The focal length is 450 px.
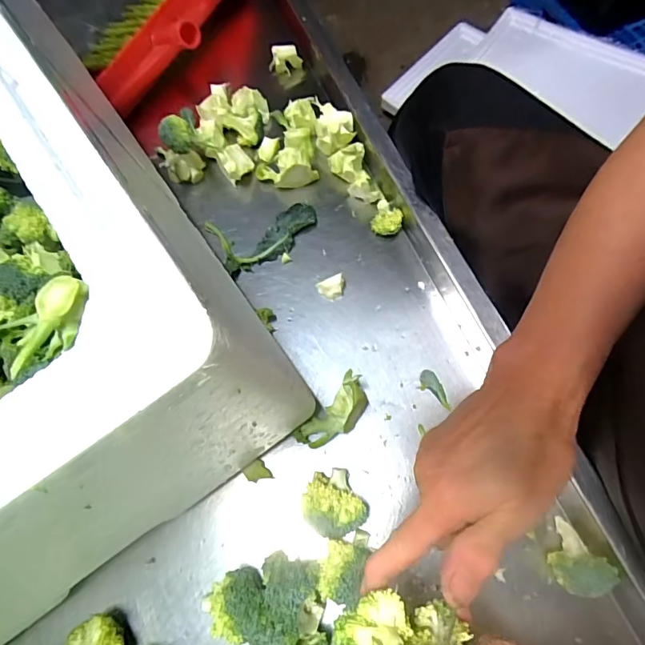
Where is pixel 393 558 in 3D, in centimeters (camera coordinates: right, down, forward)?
(3.9, 13.0, 24.9)

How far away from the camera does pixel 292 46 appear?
0.560m

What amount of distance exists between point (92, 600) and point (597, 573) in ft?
1.336

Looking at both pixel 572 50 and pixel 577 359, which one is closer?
pixel 577 359

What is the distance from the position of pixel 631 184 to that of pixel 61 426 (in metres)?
0.316

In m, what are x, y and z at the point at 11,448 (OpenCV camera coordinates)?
(-0.104, 0.042, 0.152)

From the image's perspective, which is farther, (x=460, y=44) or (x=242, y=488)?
(x=460, y=44)

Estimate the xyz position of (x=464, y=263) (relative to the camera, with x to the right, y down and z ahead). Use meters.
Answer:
(0.135, -0.056, 0.429)

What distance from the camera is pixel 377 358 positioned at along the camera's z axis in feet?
1.452

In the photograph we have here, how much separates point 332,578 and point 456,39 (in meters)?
1.600

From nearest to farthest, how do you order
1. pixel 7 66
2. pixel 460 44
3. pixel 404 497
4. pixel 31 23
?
pixel 7 66 → pixel 404 497 → pixel 31 23 → pixel 460 44

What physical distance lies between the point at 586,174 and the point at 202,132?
0.388 meters

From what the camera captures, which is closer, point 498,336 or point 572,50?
point 498,336

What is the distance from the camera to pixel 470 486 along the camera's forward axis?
0.747 ft

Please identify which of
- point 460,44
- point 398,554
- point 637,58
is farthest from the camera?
point 460,44

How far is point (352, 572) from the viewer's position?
33.5 cm

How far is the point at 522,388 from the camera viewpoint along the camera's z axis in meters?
0.252

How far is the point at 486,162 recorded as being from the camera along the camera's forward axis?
1.262 feet

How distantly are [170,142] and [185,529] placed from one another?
0.388 m

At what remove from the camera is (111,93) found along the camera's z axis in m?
0.551

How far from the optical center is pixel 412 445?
1.336ft

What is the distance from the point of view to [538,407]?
0.244 meters

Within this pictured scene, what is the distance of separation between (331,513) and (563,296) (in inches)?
9.04
